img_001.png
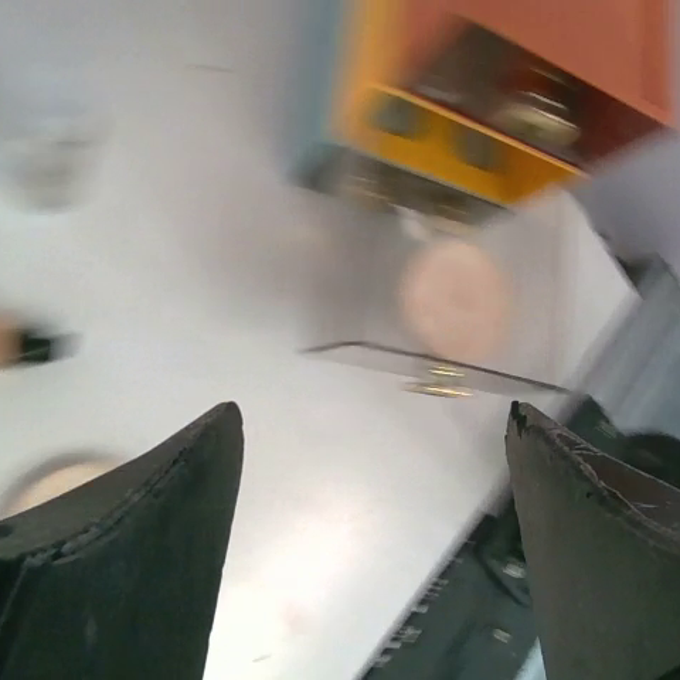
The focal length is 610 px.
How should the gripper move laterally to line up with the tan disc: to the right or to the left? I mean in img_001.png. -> right
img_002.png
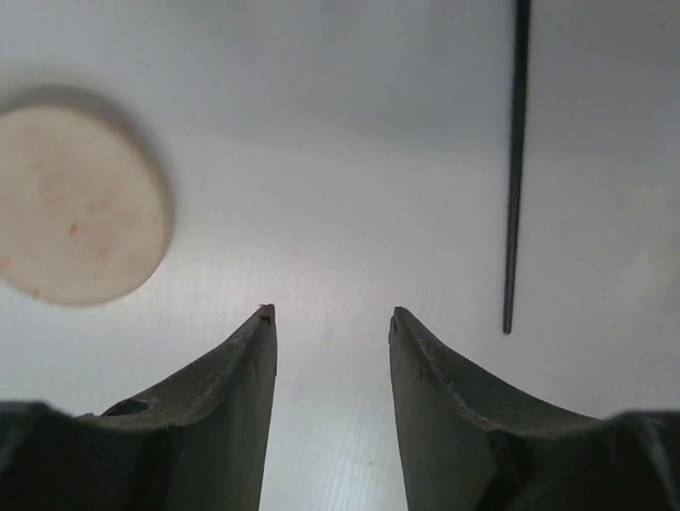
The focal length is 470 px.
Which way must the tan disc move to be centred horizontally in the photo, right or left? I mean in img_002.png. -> right
